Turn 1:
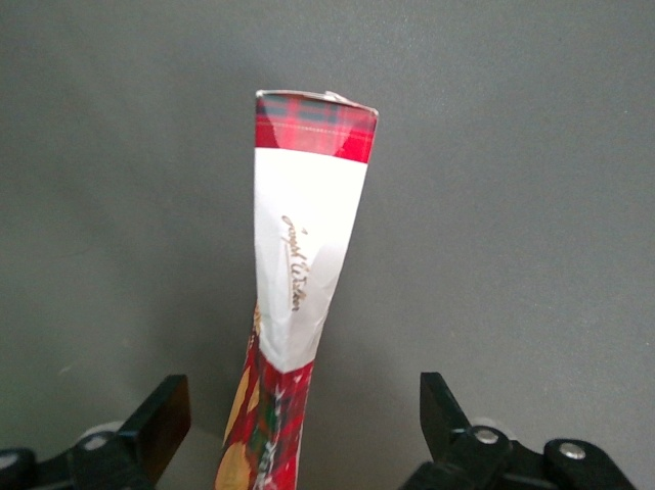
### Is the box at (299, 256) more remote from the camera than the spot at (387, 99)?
no

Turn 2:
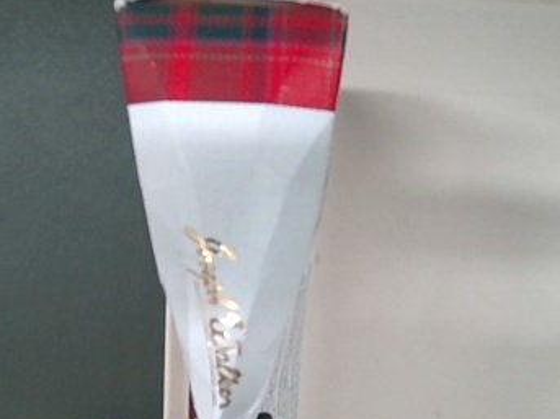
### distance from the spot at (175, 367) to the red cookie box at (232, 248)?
approx. 7.5in

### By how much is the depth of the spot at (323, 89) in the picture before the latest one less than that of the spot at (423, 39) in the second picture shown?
2.3in

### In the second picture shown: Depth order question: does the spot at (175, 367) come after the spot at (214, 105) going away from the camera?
yes

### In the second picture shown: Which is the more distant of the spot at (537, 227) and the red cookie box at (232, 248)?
the spot at (537, 227)

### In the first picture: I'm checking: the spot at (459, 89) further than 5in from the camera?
yes

